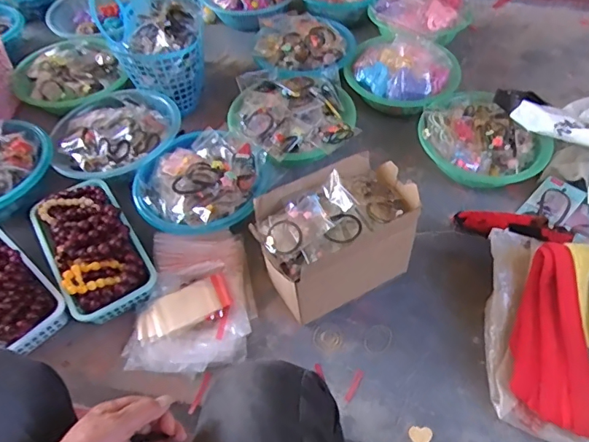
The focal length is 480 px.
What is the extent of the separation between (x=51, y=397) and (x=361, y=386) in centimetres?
38.8

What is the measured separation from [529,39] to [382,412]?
0.993 metres

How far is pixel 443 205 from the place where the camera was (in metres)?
0.864

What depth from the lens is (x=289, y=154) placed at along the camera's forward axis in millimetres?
878

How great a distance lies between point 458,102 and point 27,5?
3.759 feet

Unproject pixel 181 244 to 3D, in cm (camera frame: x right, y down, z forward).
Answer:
(-17.7, 3.8, 79.0)

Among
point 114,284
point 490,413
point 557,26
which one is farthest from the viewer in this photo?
point 557,26

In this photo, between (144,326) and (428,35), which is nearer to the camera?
(144,326)

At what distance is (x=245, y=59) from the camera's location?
46.75 inches

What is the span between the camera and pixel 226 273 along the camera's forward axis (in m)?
0.787

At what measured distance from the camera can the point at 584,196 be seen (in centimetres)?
82.3

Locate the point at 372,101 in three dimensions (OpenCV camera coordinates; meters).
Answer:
(0.161, -0.245, 0.991)

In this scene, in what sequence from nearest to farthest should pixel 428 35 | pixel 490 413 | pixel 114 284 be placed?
1. pixel 490 413
2. pixel 114 284
3. pixel 428 35

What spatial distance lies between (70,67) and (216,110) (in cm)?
31.2

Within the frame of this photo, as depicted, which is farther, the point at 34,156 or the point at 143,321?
the point at 34,156

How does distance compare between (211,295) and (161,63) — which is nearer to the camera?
(211,295)

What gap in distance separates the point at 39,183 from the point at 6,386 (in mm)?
533

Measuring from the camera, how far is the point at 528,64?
1071mm

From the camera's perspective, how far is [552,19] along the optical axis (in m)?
1.237

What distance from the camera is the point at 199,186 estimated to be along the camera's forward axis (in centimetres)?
82.1

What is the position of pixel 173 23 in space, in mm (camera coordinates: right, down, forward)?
(-244, -401, 1019)

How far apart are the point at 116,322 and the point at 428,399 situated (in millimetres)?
498

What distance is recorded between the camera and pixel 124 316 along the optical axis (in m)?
0.797
